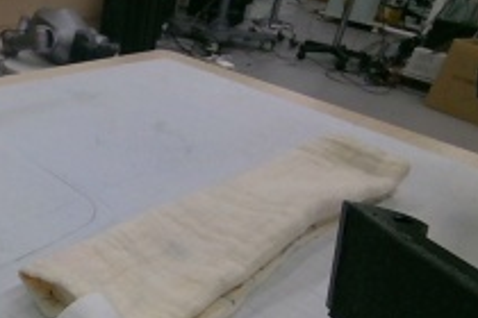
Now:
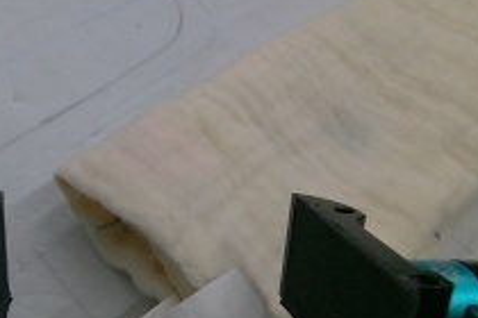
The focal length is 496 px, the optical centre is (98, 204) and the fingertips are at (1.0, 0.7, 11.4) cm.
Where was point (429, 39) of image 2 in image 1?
[222, 209]
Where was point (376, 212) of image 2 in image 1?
[188, 284]
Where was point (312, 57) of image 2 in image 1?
[159, 221]
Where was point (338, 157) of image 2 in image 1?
[170, 263]
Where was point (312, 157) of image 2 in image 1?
[156, 264]
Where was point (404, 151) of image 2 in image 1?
[204, 258]
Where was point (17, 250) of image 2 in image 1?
out of view
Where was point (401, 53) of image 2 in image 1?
[207, 216]
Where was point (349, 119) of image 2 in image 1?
[177, 246]
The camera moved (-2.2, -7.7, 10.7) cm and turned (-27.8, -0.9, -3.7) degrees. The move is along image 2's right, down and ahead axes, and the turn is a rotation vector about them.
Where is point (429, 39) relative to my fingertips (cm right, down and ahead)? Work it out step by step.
Same point in image 1: (222, 209)
Lens distortion: small
With the camera's turn undone = (222, 209) rotated by (27.8, 0.9, 3.7) degrees = (254, -42)
Shift in x = 254 - 429 = -175 px
Pixels from centre = 254 - 98 = 156 px
Depth = (focal length * move right - pixels from centre * move ahead) / shift = (496 * (-2.2) - 156 * 10.7) / (-175) = (-1091.2 - 1669.2) / (-175) = -2760.4 / (-175) = 15.8 cm
Right of the camera ≈ 10.7 cm
Down from the camera ≈ -5.3 cm
From the fingertips = (right, down, depth) - fingertips = (10.7, -5.3, 15.8) - (1.0, 0.7, 11.4) = (9.7, -6.0, 4.4) cm
Would the fingertips close on that exact spot? no
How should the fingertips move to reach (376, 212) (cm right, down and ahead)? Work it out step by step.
Same point in image 1: (188, 284)
Lens distortion: small
With the camera's turn undone = (188, 284) rotated by (27.8, 0.9, 3.7) degrees = (202, 43)
Shift in x = 202 - 376 = -174 px
Pixels from centre = 202 - 98 = 104 px
Depth = (focal length * move right - pixels from centre * move ahead) / shift = (496 * (-2.2) - 104 * 10.7) / (-174) = (-1091.2 - 1112.8) / (-174) = -2204 / (-174) = 12.7 cm
Right of the camera = (x - centre x) * depth / focal length = (376 - 98) * 12.7 / 496 = 7.1 cm
Down from the camera = (y - centre y) * depth / focal length = (212 - 204) * 12.7 / 496 = 0.2 cm
From the fingertips = (right, down, depth) - fingertips = (7.1, 0.2, 12.7) - (1.0, 0.7, 11.4) = (6.1, -0.5, 1.3) cm
Would the fingertips close on that exact spot? no
